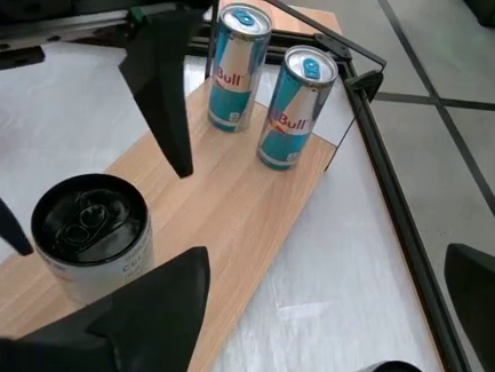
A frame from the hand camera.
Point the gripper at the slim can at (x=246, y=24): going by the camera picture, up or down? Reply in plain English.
Needs to go up.

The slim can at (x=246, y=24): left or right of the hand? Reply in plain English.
Left, I think.

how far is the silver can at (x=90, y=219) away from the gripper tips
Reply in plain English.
The fingertips are 13.7 centimetres from the silver can at (x=90, y=219).

